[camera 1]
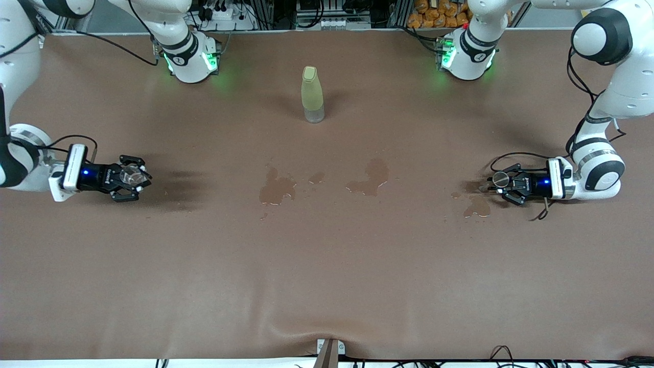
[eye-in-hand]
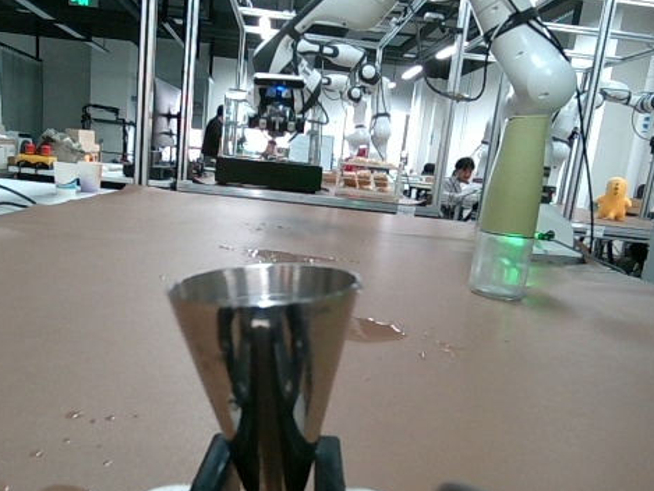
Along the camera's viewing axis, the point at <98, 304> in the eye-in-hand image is 19.3 inches out.
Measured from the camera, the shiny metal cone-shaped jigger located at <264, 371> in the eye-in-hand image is 4.4 inches away.
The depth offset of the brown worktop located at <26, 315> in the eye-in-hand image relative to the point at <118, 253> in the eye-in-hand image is -11.6 inches.
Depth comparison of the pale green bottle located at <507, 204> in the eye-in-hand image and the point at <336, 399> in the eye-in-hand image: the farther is the pale green bottle located at <507, 204> in the eye-in-hand image.
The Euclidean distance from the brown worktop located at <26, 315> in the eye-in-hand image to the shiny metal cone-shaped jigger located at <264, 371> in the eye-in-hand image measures 15.9 inches.
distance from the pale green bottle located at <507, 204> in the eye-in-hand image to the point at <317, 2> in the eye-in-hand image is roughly 27.7 inches
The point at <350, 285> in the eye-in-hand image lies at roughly 4.9 inches from the camera.
